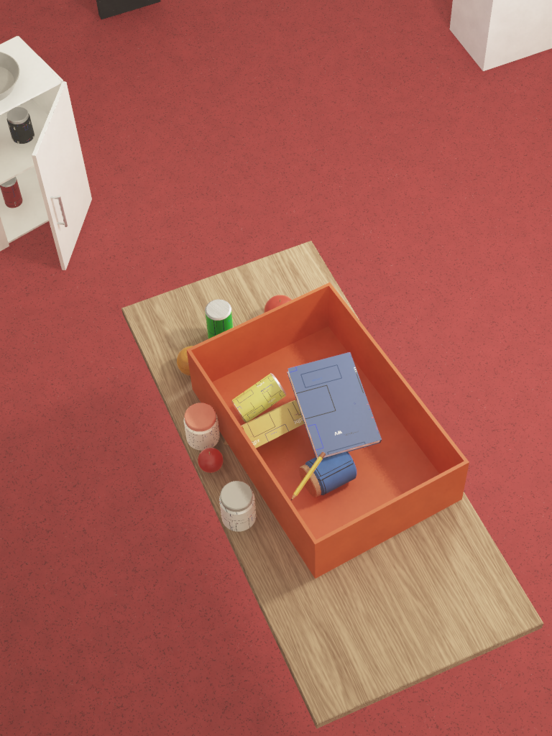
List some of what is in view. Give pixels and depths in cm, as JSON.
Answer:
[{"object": "pencil", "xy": [308, 475], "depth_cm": 282.1}, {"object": "can", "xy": [218, 317], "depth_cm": 307.8}]

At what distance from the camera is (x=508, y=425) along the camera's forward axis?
4.02 m

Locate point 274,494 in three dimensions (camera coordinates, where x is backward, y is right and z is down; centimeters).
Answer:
(-279.5, -0.2, 28.6)

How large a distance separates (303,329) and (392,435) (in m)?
0.37

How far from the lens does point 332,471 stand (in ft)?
9.39

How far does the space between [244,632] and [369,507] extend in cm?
92.6

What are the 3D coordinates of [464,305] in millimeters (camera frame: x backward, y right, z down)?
(-4308, 655, -216)

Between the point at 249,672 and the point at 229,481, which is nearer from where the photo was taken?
the point at 229,481

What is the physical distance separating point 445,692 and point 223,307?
130.5cm

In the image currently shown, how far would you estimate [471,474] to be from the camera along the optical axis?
12.876 feet

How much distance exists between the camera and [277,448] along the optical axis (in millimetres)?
2995

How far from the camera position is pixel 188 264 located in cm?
445.1

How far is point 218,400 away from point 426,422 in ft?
1.59

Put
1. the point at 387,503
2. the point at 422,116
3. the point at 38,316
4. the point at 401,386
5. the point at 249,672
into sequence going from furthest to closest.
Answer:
the point at 422,116 > the point at 38,316 > the point at 249,672 > the point at 401,386 > the point at 387,503

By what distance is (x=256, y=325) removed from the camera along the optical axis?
3029mm

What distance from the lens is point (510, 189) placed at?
461.4 cm

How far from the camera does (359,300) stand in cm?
433.6

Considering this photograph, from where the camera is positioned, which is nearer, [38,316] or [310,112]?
[38,316]
